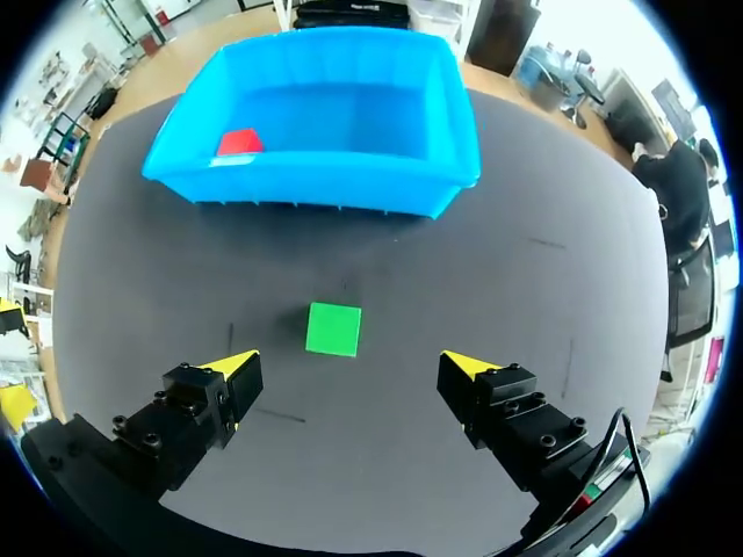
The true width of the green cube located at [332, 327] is three centimetres.
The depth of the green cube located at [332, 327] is fourteen centimetres.
